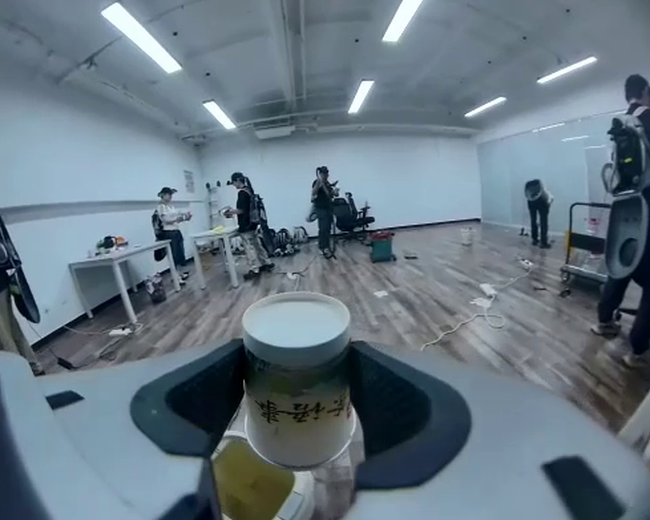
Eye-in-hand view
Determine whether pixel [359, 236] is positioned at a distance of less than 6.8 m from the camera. Yes.
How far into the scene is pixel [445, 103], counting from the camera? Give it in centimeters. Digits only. 415.8
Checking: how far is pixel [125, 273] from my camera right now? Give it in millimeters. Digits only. 2218
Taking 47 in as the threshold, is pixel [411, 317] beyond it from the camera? Yes.
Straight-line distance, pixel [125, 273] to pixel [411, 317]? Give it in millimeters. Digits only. 3824
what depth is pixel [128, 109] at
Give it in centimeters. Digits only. 185.2
